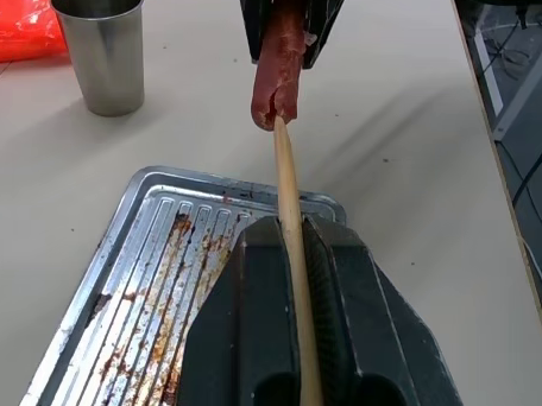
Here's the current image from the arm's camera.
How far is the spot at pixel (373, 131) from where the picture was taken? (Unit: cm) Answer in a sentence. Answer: It's about 37.0 cm away.
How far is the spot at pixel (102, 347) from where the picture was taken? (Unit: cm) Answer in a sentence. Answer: It's about 22.8 cm away.
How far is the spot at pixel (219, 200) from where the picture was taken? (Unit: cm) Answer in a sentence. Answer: It's about 30.3 cm away.
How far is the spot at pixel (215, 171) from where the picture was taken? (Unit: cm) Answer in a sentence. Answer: It's about 32.5 cm away.
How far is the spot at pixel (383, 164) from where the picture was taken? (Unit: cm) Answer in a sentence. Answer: It's about 34.4 cm away.
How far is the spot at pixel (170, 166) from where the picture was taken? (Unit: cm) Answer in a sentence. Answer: It's about 31.2 cm away.
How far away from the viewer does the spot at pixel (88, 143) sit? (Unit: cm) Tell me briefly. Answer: Somewhere near 33.7 cm.
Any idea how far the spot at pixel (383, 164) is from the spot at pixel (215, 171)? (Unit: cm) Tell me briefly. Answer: Somewhere around 12.2 cm.
